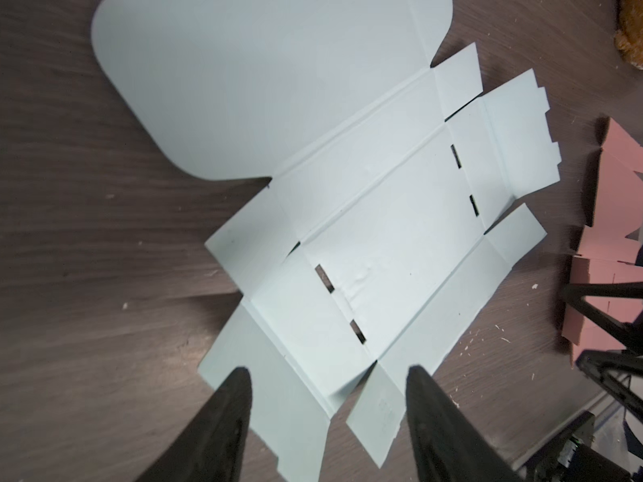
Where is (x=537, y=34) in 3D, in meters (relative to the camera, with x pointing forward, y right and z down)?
(0.251, 0.210, -0.188)

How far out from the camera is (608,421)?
0.508 metres

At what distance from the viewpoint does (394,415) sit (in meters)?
0.187

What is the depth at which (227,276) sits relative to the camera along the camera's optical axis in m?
0.146

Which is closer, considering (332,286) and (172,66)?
(172,66)

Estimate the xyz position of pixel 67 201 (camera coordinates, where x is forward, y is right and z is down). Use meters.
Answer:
(0.111, -0.104, -0.015)

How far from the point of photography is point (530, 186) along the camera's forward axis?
0.842 feet

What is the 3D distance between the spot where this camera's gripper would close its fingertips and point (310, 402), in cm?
8.8

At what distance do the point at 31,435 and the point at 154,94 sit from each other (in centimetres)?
14.4

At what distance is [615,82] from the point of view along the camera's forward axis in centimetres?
35.6

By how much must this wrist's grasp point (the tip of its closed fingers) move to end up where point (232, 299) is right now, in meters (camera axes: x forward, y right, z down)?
(0.053, -0.049, -0.017)

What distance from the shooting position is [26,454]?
118 mm

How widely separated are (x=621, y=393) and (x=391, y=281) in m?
0.169

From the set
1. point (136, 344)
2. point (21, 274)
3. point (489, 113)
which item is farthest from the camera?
point (489, 113)

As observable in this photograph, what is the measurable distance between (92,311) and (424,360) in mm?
205

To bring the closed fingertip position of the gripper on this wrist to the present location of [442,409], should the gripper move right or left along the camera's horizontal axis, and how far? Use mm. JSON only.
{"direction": "right", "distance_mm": 31}

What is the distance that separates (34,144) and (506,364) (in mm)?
410

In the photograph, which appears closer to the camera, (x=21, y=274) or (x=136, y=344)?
(x=21, y=274)

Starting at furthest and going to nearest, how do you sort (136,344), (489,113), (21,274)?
1. (489,113)
2. (136,344)
3. (21,274)

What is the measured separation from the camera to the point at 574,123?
312mm

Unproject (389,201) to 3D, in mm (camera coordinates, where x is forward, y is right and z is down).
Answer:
(190, 49, -26)

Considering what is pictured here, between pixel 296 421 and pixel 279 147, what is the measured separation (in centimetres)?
14.5

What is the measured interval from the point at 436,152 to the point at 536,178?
12.4cm

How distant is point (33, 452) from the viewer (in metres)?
0.119

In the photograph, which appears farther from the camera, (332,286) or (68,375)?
(332,286)

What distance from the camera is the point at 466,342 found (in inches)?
10.36

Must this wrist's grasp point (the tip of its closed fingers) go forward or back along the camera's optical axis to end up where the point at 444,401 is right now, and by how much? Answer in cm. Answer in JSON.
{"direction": "back", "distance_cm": 2.0}
